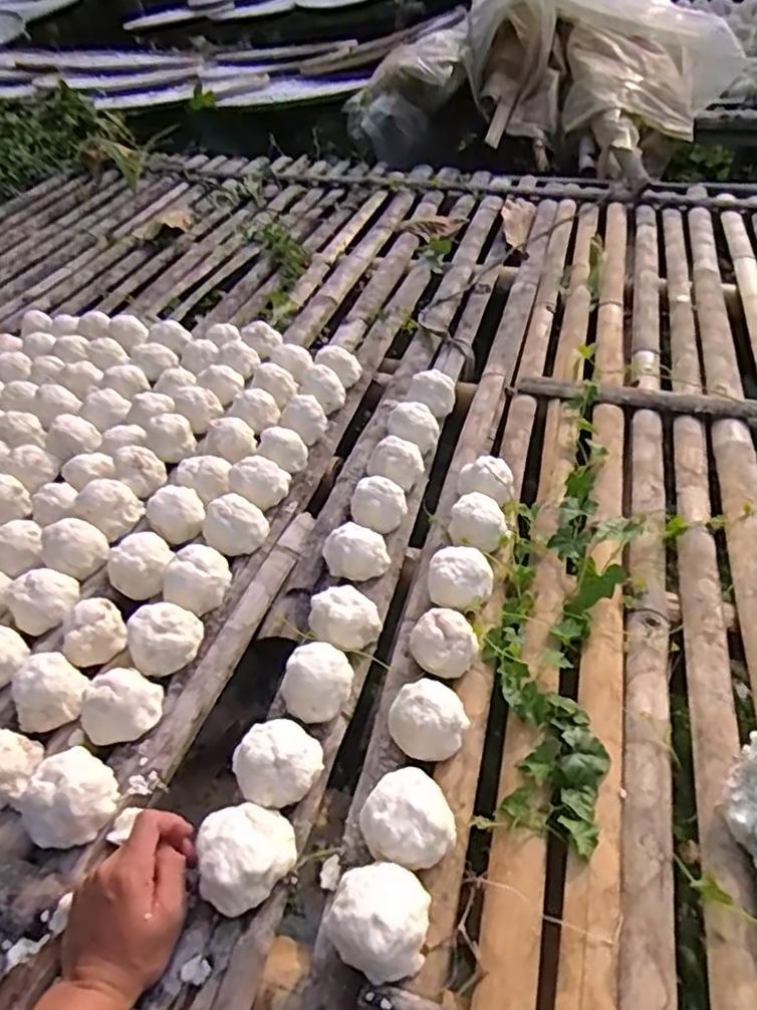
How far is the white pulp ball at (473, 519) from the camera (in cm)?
79.2
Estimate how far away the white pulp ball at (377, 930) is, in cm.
48.9
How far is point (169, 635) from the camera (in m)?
0.678
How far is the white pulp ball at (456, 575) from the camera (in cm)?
74.1
